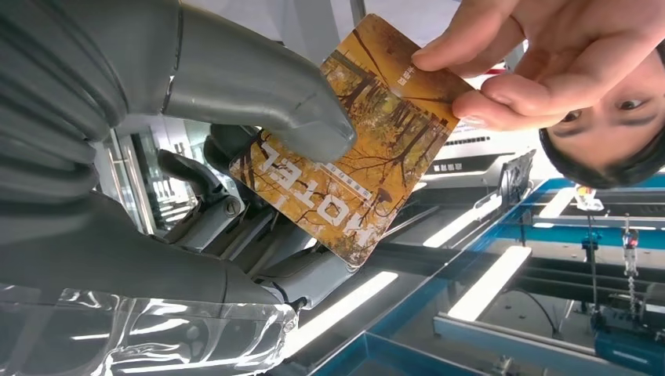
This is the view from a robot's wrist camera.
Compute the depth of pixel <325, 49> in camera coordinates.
roughly 4.4 feet
